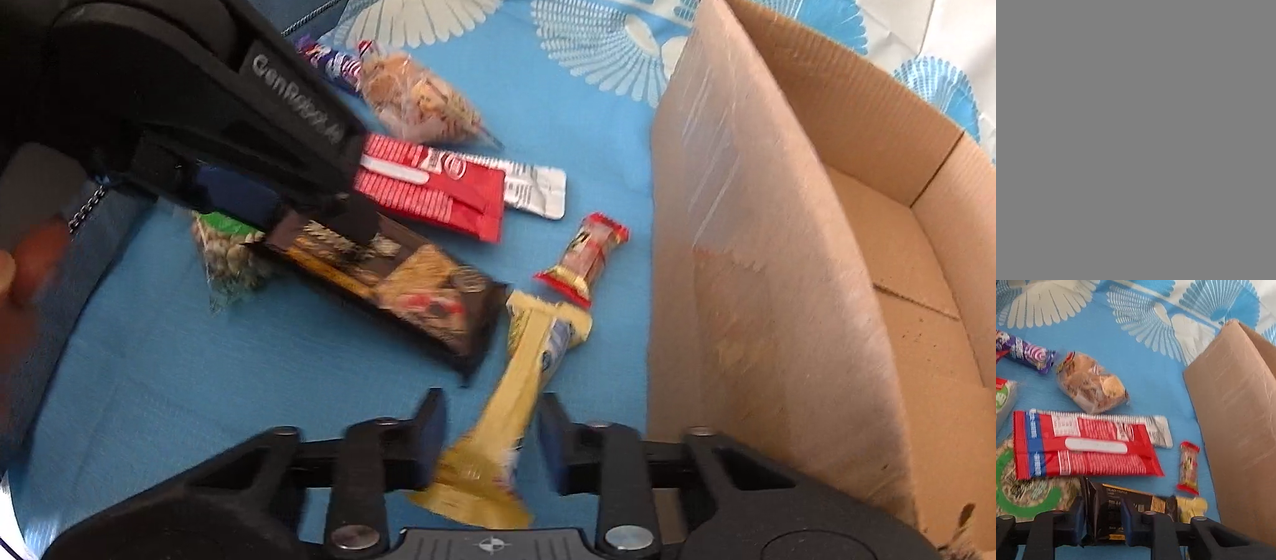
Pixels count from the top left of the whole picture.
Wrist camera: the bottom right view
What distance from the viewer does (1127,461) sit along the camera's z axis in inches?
7.87

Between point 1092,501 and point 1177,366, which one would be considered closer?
point 1092,501

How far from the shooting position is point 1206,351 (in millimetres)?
323

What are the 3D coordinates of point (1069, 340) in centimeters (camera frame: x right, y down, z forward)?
(-9.1, -11.5, 30.4)

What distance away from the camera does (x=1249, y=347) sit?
0.246m

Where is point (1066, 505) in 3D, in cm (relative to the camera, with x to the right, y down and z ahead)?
(-5.0, 6.2, 15.5)

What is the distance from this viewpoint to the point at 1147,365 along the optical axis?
34.7 centimetres

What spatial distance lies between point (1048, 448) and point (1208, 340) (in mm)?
455

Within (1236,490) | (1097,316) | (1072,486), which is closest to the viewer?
(1072,486)

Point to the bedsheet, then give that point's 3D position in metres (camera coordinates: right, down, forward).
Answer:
(1142,342), at (0.013, -0.132, 0.378)

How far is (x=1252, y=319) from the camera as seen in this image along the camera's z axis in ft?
1.764

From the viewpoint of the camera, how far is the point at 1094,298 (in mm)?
358

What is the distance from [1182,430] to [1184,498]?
0.101m

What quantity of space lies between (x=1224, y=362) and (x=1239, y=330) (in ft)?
0.161

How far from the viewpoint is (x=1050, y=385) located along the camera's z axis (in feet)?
0.792

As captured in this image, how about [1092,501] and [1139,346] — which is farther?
[1139,346]

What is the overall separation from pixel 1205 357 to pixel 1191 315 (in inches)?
8.06

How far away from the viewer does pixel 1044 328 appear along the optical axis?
0.976 ft
